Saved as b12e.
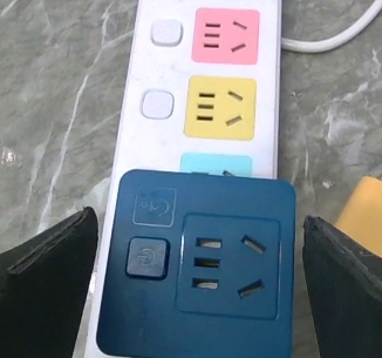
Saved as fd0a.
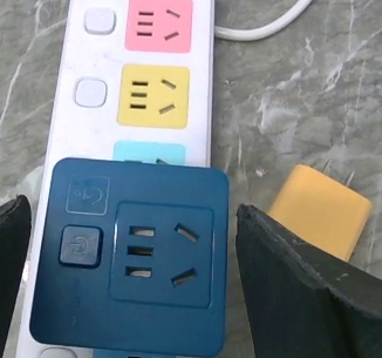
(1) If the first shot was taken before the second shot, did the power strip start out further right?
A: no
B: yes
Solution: B
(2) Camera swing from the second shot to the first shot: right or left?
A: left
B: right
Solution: A
